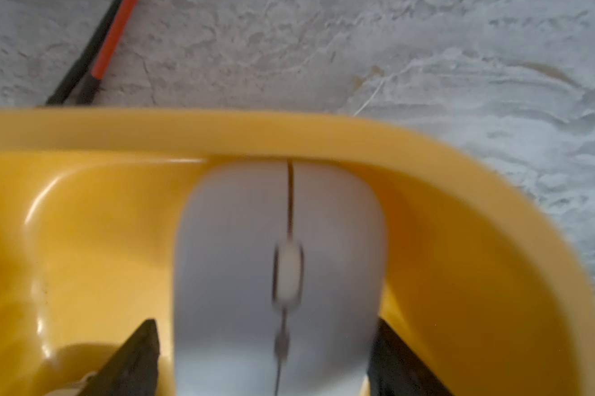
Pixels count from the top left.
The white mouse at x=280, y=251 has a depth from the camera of 7.0 centimetres.
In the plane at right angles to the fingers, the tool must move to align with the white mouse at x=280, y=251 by 0.3 centimetres to the right and 4.0 centimetres up.
